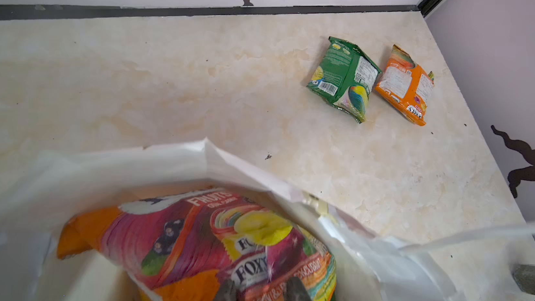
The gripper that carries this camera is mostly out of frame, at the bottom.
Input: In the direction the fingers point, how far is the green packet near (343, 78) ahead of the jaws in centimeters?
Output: 40.2 centimetres.
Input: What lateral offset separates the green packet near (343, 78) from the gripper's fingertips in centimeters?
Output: 16.9 centimetres right.
